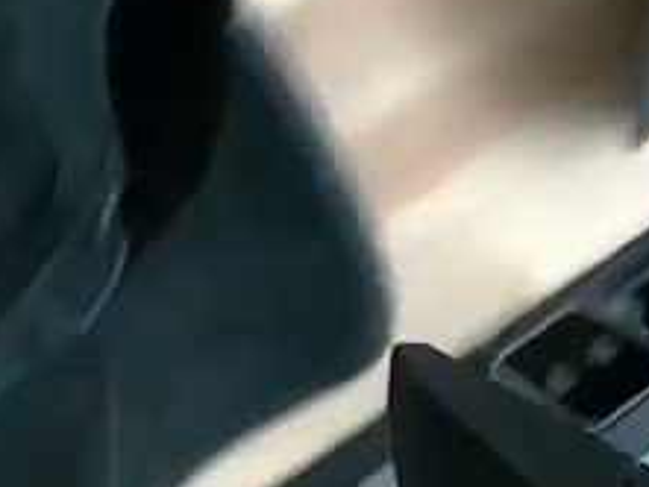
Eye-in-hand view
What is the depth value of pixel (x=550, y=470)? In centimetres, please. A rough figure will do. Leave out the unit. 8
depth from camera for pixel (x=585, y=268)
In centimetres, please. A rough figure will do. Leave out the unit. 37
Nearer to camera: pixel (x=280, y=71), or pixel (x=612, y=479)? pixel (x=612, y=479)
